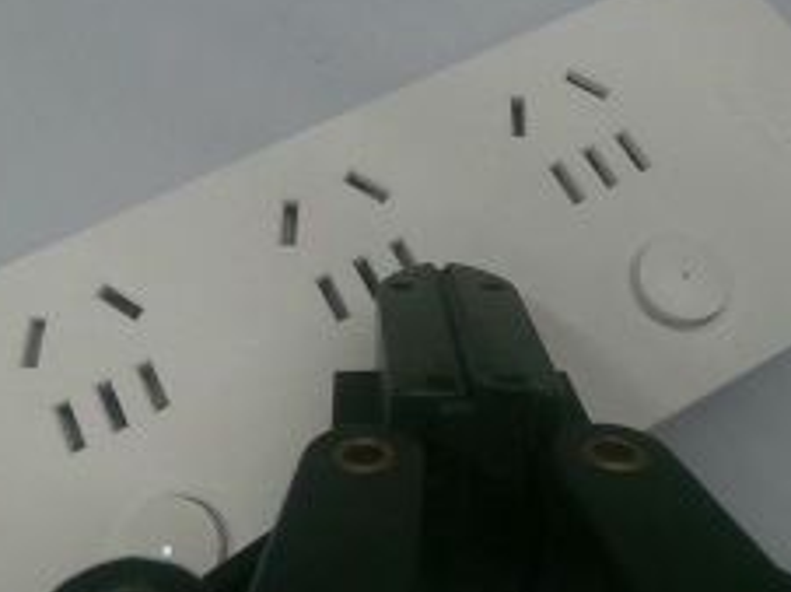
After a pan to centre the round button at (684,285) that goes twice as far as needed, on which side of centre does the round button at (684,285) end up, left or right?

Left

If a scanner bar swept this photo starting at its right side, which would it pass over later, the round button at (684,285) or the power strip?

The power strip

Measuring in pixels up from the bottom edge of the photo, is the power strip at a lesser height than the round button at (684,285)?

Yes

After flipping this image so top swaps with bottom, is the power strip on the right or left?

Left

